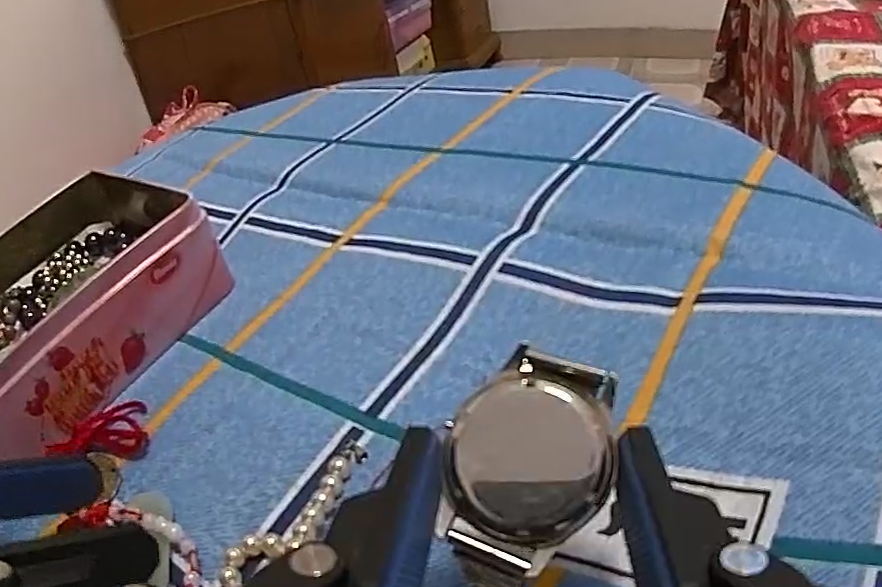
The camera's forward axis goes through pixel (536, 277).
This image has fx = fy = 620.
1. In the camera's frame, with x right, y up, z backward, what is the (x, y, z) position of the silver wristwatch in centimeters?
(0.2, -3.2, -11.6)
